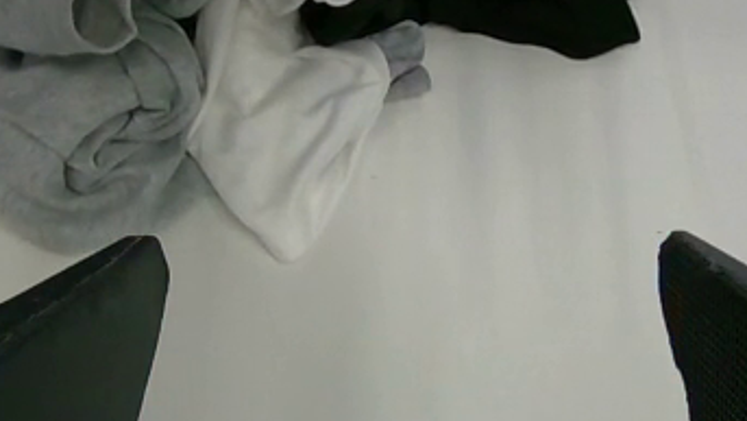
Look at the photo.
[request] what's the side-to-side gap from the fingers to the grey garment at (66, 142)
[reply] left 164 mm
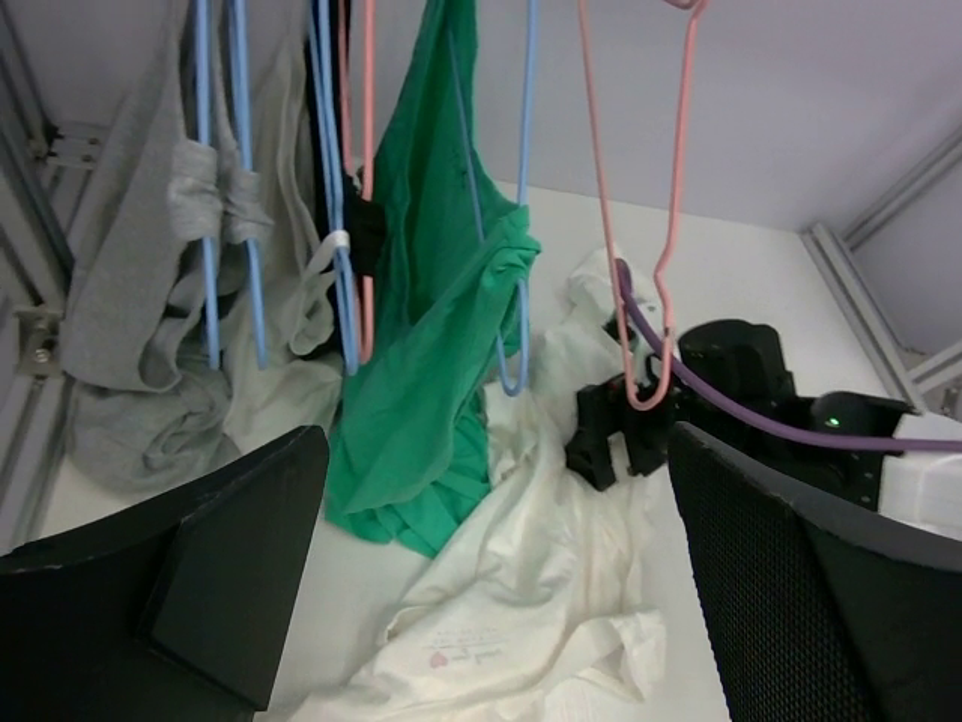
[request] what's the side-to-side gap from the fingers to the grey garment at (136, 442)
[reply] left 280 mm
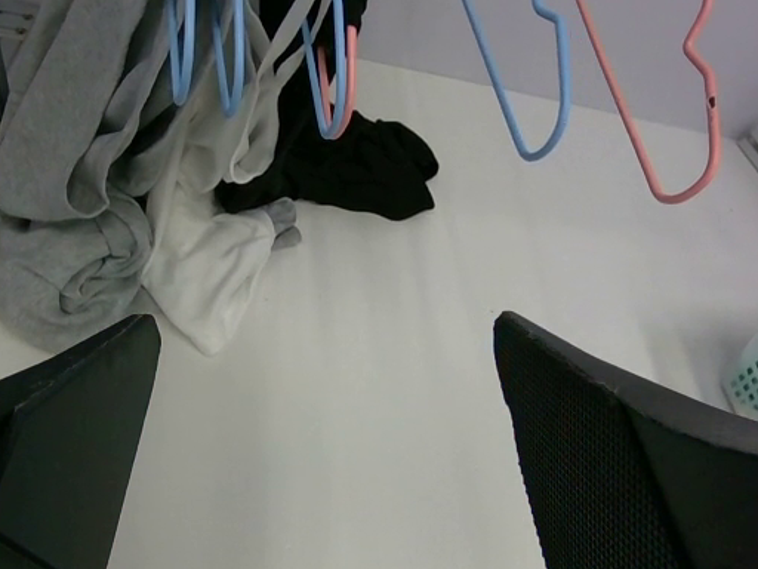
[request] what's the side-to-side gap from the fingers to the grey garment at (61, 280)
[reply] left 189 mm
